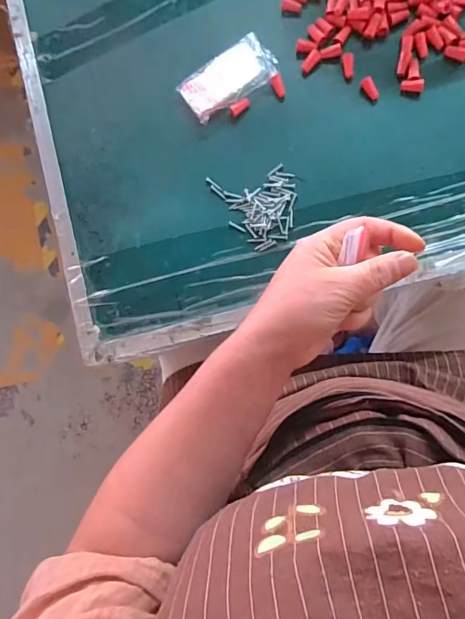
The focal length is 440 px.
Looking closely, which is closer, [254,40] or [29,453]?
[254,40]

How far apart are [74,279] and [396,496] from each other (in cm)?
40.1

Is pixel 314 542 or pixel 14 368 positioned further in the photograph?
pixel 14 368

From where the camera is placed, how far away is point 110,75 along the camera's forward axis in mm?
503

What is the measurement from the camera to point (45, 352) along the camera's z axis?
4.274 ft

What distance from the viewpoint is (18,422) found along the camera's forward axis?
4.394ft

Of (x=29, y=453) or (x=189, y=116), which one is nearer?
(x=189, y=116)

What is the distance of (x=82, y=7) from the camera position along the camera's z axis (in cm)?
52.3

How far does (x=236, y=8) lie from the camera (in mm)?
485

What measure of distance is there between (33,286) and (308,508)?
1223 mm

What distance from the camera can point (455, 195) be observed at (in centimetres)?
44.2

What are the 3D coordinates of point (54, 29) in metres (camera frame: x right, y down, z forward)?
(-0.217, -0.342, 0.524)

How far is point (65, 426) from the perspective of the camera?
129.8cm

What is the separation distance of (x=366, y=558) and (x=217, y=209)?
1.209 ft

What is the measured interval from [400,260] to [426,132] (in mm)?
246

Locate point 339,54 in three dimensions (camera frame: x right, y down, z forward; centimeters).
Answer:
(11.6, -27.7, 46.3)

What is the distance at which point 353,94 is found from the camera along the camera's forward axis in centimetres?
46.7

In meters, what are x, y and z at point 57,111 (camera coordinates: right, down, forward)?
(-0.210, -0.238, 0.519)

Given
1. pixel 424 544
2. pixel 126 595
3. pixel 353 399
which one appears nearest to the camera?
pixel 424 544

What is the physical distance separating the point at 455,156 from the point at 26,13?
0.54 metres

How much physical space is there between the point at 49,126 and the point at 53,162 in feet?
0.14

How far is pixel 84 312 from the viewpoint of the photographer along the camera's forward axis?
1.640 ft

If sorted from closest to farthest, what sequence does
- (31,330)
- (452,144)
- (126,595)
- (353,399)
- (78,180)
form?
1. (126,595)
2. (353,399)
3. (452,144)
4. (78,180)
5. (31,330)
